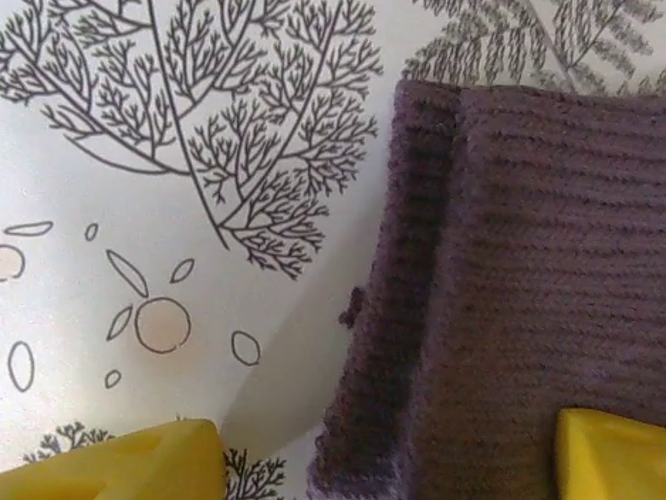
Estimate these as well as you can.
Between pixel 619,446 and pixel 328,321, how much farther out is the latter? 21 mm
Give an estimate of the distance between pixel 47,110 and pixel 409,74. 57 mm
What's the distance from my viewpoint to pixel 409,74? 90 mm
